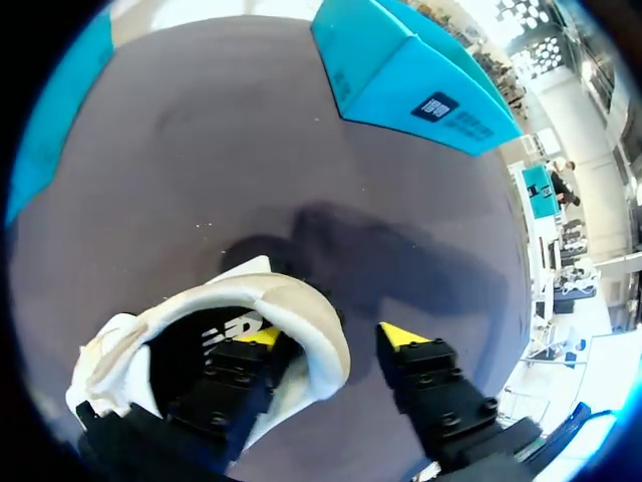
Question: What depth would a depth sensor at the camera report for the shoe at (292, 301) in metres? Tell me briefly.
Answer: Looks like 0.082 m.

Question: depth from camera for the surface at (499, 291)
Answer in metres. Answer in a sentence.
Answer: Its depth is about 0.347 m.

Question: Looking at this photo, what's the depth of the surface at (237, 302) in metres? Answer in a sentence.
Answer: That's 0.080 m.

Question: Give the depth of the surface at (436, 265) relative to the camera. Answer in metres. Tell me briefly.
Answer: Depth: 0.260 m.

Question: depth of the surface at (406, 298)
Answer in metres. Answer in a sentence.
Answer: The depth is 0.231 m.

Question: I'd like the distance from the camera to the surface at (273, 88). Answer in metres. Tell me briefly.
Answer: Around 0.196 m.

